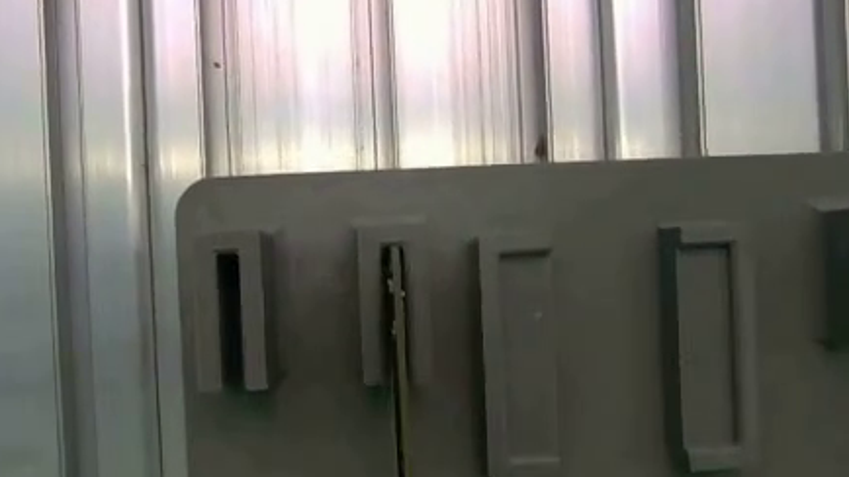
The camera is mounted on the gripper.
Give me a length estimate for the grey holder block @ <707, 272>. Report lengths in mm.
58
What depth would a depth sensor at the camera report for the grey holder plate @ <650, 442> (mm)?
193
